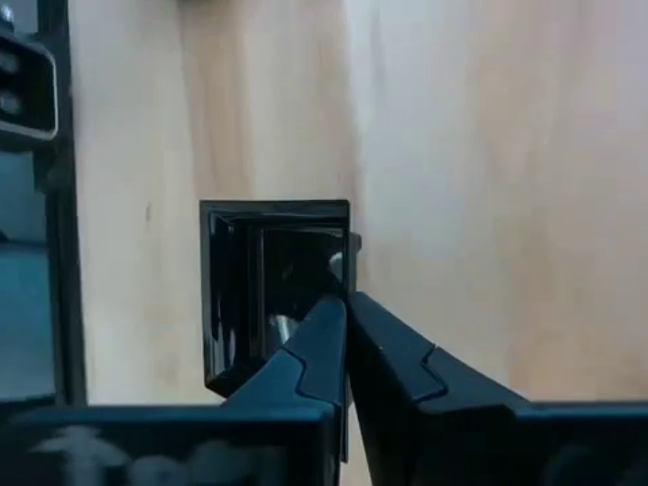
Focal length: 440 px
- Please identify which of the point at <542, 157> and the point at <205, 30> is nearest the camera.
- The point at <542, 157>.
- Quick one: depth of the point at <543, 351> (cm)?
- 14.1cm.
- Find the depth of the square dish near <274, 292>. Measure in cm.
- 14.4cm.
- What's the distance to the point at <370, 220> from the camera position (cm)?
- 16.1cm.
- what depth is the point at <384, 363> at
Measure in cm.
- 7.3cm.
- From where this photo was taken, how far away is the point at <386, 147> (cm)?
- 16.0cm.
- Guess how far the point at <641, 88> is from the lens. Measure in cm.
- 13.5cm.
